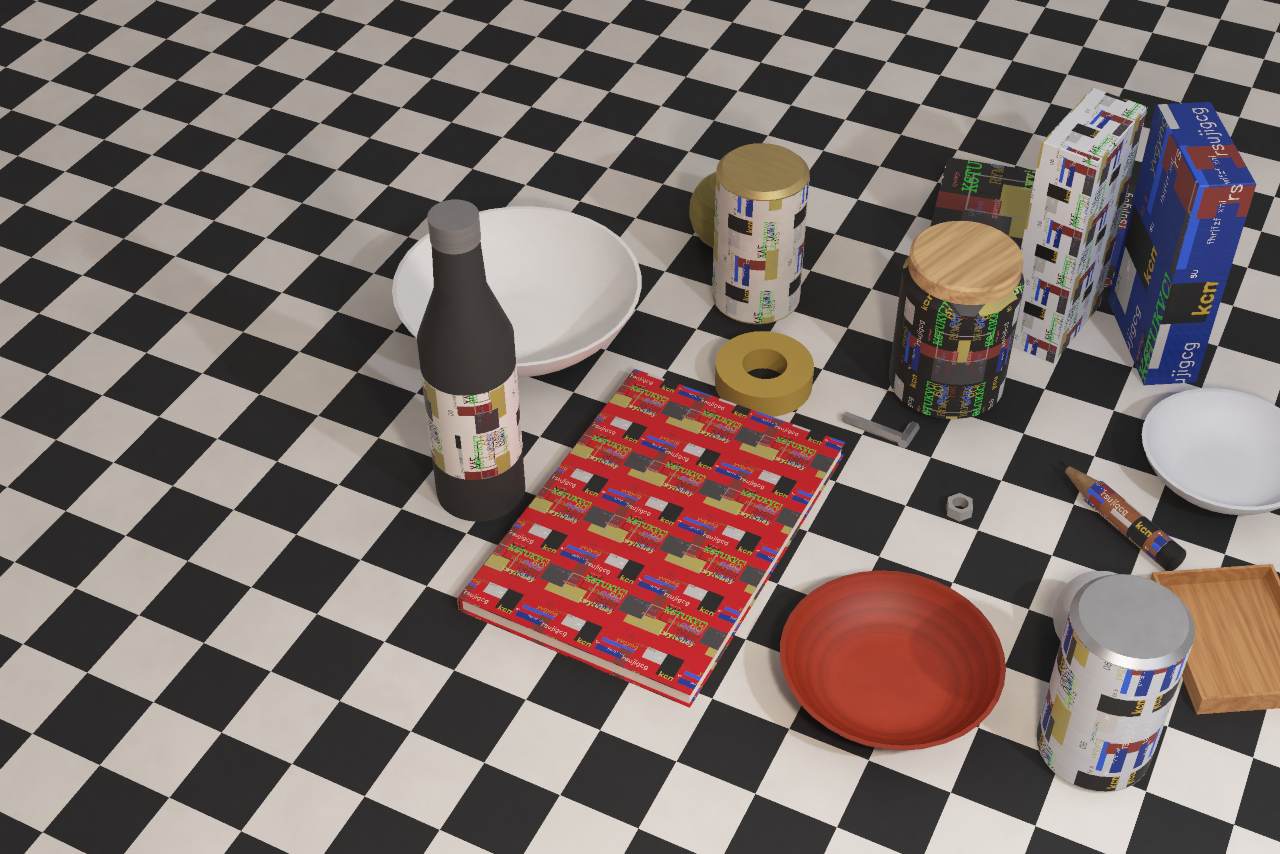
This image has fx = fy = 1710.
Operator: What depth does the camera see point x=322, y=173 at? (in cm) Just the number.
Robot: 141.1
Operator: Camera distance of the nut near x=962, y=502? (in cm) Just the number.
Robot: 113.9
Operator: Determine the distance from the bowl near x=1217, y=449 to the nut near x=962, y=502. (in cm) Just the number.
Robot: 18.8
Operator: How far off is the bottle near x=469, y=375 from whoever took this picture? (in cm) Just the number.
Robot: 104.2
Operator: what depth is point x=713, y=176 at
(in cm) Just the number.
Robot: 131.0
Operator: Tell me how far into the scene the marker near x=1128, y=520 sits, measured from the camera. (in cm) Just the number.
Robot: 111.1
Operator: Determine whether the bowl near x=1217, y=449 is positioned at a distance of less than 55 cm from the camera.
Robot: no
